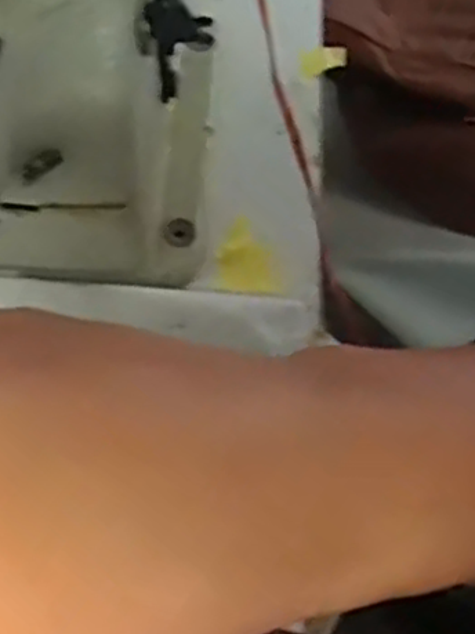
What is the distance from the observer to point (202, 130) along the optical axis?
1.455 ft

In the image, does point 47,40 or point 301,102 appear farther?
point 301,102

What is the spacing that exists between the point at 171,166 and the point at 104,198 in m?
0.074

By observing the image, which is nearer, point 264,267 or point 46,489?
point 46,489

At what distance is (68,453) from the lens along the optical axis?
0.163 metres

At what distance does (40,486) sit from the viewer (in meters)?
0.160

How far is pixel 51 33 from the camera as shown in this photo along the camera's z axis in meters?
0.292

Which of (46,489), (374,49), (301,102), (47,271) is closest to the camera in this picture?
(46,489)

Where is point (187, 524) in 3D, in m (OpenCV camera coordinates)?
(-0.009, 0.035, 0.165)

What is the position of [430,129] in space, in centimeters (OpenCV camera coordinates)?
(13.2, -12.8, 62.1)

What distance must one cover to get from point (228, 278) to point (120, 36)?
0.143 meters

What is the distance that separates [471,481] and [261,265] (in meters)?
0.243

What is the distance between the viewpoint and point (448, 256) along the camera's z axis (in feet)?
2.203

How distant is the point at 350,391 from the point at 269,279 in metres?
0.236

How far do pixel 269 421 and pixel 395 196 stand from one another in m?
0.512

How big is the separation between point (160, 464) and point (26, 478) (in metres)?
0.023

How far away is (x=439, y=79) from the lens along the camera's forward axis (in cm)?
62.4

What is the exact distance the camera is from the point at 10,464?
0.525ft

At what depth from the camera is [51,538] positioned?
15.9 centimetres

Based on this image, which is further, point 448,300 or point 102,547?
point 448,300

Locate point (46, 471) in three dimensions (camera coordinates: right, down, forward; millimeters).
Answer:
(-32, 25, 161)

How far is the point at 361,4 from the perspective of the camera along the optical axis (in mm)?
664

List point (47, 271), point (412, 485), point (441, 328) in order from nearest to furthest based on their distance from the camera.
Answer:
point (412, 485) < point (47, 271) < point (441, 328)
